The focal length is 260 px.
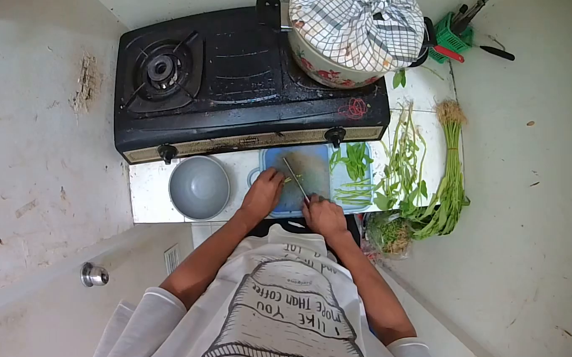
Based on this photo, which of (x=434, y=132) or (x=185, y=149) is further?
(x=434, y=132)

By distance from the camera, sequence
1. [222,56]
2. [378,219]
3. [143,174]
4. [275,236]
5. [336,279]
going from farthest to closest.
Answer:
[378,219] → [143,174] → [222,56] → [275,236] → [336,279]

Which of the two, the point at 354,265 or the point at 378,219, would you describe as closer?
the point at 354,265

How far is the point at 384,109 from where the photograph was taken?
599 millimetres

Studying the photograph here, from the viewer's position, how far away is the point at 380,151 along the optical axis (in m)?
0.716

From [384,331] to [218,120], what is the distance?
1.828ft

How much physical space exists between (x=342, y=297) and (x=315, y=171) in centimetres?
35.7

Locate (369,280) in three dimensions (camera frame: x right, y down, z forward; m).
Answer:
(0.164, 0.199, 0.461)

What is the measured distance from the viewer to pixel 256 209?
578 millimetres

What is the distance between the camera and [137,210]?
27.04 inches

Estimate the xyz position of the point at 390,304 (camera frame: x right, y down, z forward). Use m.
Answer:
(0.193, 0.227, 0.403)

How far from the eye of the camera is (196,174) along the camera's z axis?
0.675 metres

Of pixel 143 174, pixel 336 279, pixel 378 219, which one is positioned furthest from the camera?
pixel 378 219

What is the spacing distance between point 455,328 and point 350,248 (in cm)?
61.4

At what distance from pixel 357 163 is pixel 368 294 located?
37.2cm

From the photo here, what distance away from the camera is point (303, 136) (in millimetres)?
638

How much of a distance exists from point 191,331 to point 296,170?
0.481 metres

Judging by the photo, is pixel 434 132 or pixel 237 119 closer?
pixel 237 119

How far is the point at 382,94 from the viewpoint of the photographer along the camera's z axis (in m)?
0.594

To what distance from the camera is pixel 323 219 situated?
1.949ft

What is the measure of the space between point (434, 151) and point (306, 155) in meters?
0.433

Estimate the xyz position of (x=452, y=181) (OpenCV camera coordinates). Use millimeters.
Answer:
(525, 5, 696)

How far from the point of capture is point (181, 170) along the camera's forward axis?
65.5 cm
